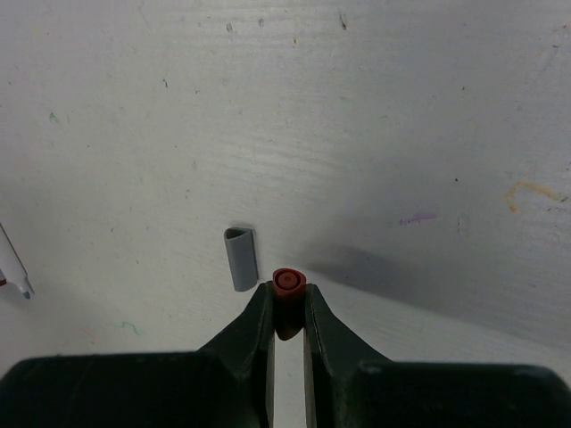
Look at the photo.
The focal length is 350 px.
<question>How far from the camera would you say the surface at column 333, row 31 is? I need it in inches. Leave out the unit.</question>
<answer>5</answer>
<question>From this vantage point, how far off is the surface at column 545, row 78? I need it in inches. Leave out the unit.</question>
<answer>4</answer>
<question>Answer this for the image: the surface at column 526, row 270 closer to the camera than the surface at column 75, row 161?</question>
<answer>Yes.</answer>
<question>Could you work out the distance between the surface at column 373, row 262 and the surface at column 522, row 234? I need it in inches. Leave out the unit.</question>
<answer>2</answer>
<question>Tell me the distance between the surface at column 526, row 270 and the surface at column 212, row 306. I need it in inches. Leave out the unit.</question>
<answer>6</answer>
